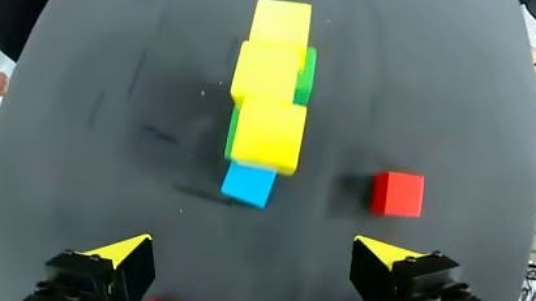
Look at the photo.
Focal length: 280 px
> With left and right reversed by mistake, which of the small red plastic cube located at <399, 192> or the blue cube located at <248, 185> would be picked as 'the one on the left'?
the small red plastic cube
> Cropping away the half of the image without the small red plastic cube located at <399, 192>, which half would be kept, left or right?
right
> Suppose the image is mirrored top-to-bottom; is the yellow cube located at <269, 128> then positioned lower in it than the small red plastic cube located at <399, 192>?
yes
